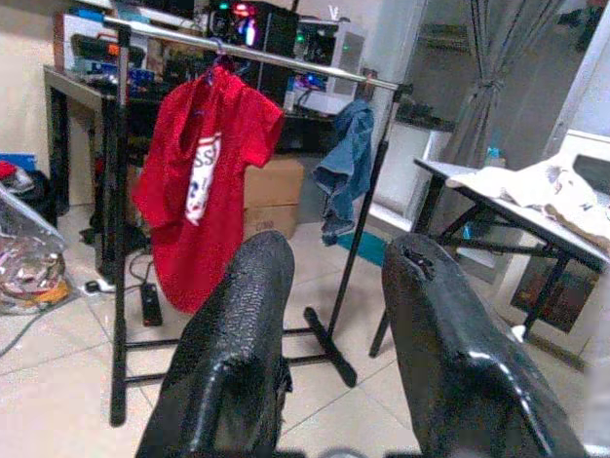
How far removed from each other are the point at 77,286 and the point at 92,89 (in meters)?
0.643

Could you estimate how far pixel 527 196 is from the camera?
853 millimetres

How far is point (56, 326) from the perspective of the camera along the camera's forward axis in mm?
1133

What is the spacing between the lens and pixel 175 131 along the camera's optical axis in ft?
2.865

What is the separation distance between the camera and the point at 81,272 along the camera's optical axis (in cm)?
137.8

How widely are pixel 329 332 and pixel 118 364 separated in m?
0.625

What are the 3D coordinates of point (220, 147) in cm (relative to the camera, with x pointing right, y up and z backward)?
(-18.8, 18.1, -87.6)

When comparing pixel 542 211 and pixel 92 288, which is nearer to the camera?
pixel 542 211

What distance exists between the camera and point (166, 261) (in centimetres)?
102.3

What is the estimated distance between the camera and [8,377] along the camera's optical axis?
957 mm

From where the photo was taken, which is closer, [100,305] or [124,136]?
[124,136]

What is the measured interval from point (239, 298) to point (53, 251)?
1.365 m

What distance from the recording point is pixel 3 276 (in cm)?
110.7

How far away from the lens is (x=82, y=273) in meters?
1.374

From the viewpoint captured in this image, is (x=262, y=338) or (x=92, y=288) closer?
(x=262, y=338)

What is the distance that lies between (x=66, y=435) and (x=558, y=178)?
48.21 inches

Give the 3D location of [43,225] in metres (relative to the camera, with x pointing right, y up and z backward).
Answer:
(-0.791, 0.010, -1.181)

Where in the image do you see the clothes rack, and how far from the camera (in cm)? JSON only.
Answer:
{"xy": [254, 55], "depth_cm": 91.2}
